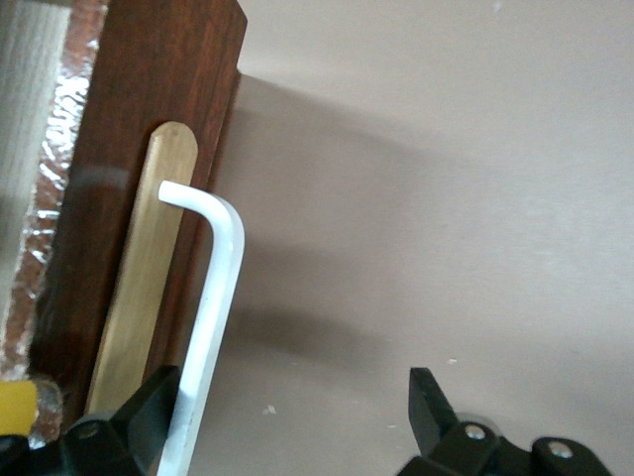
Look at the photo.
Centering the claw on the handle bar at 212,316 means moving it 2.7 cm to the left and 3.9 cm up.
The handle bar at 212,316 lies at roughly 13.2 cm from the camera.
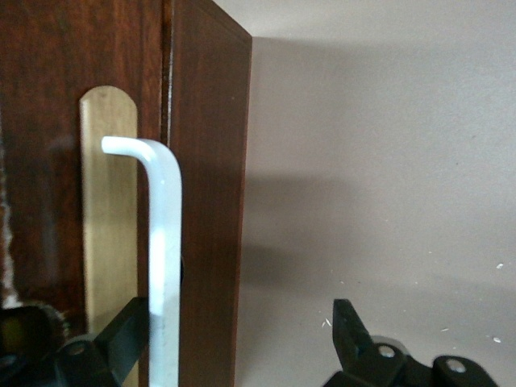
Centering the claw on the handle at 165,242 means moving it 2.8 cm to the left and 4.7 cm up.
The pale plate at 108,210 lies at roughly 13.5 cm from the camera.
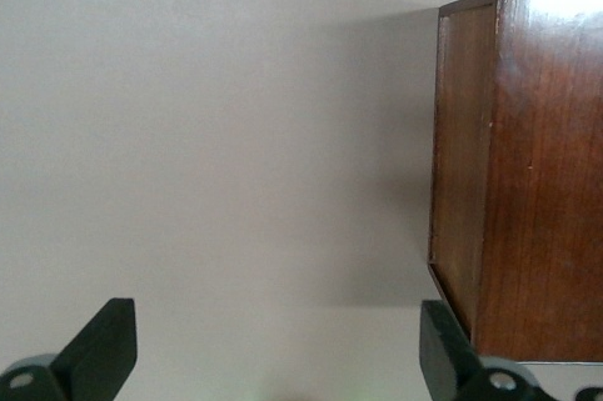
Centering the claw on the box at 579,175 means moving it 24.8 cm to the right and 1.1 cm up.
The box lies at roughly 42.2 cm from the camera.
